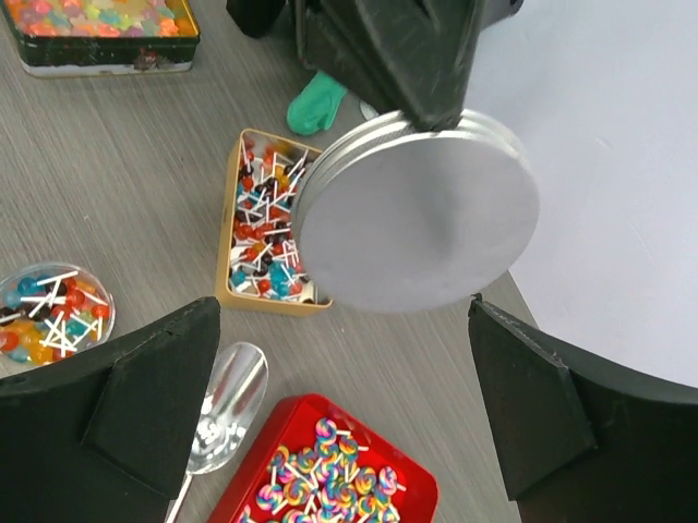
Does the point at (190, 140) lie beyond 100 centimeters of the camera?
Answer:
No.
Does the point at (264, 301) lie beyond 54 centimeters of the camera?
Answer:
No.
Does the point at (665, 255) lie beyond 80 centimeters of the camera?
Answer:
No.
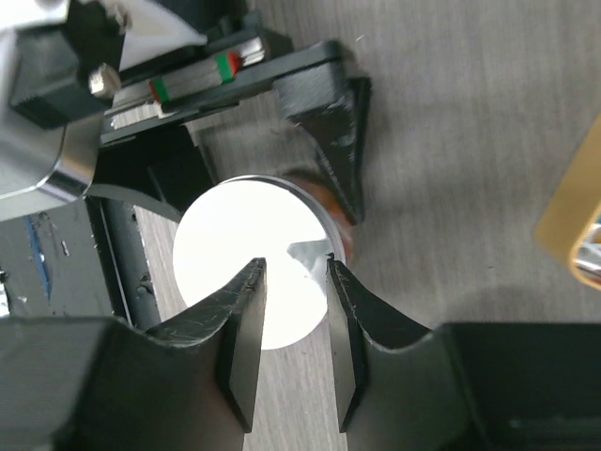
Does the point at (454, 159) lie beyond 47 centimeters of the camera?
Answer:
No.
Does the point at (35, 191) lie beyond 20 centimeters of the camera?
Answer:
No.
Does the point at (61, 229) lie beyond 13 centimeters of the camera?
Answer:
Yes.
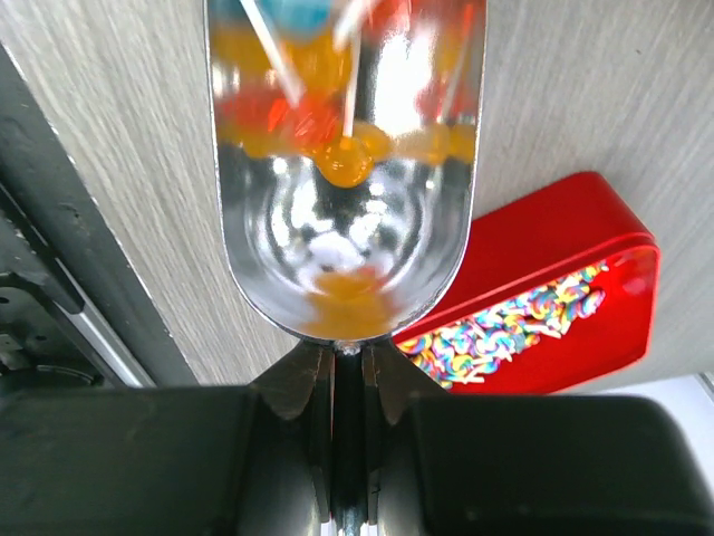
Does the point at (519, 75) lie beyond 29 centimeters of the camera?
Answer:
No.
Does the point at (363, 73) lie beyond 6 centimeters of the camera?
Answer:
Yes.
Does the point at (192, 297) lie beyond 10 centimeters of the camera?
Answer:
Yes.
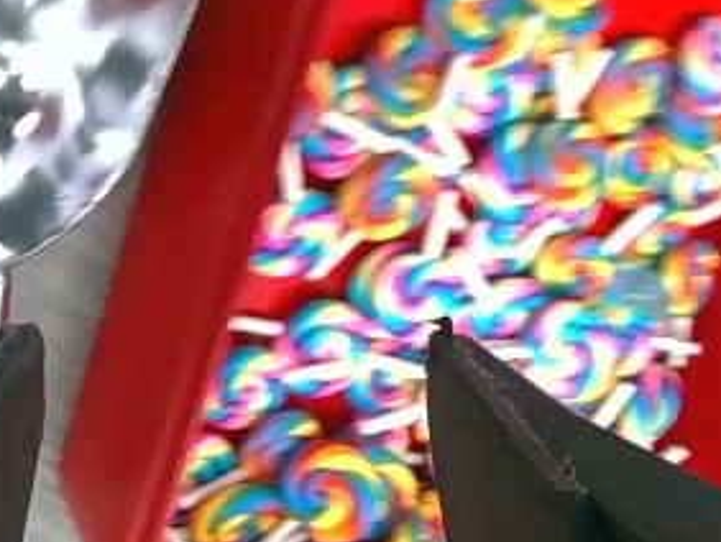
Does the point at (538, 308) lie beyond 17 centimeters of the camera?
Answer:
Yes.
Does the point at (658, 366) lie beyond 40 centimeters of the camera?
Answer:
No.
Does the point at (474, 241) lie beyond 10 centimeters of the camera?
Answer:
Yes.
